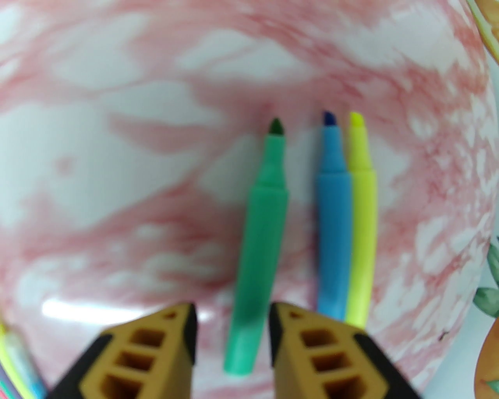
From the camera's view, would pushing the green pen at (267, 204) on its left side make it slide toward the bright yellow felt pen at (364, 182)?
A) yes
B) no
A
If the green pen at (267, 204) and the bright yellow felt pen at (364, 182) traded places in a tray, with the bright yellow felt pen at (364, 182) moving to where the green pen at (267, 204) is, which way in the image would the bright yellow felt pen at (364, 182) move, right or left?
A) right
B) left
B
